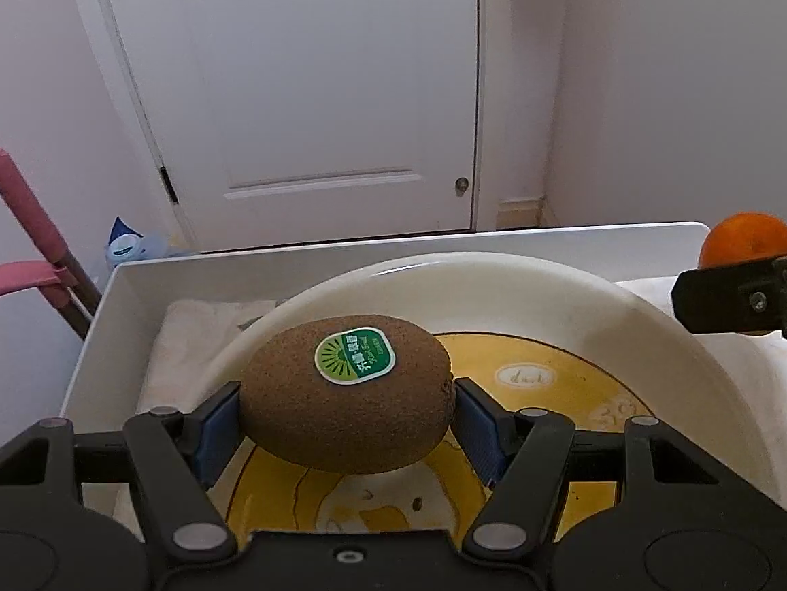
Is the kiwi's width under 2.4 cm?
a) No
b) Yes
a
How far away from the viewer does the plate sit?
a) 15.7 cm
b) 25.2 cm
a
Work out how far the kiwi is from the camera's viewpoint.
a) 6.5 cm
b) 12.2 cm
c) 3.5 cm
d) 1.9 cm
b
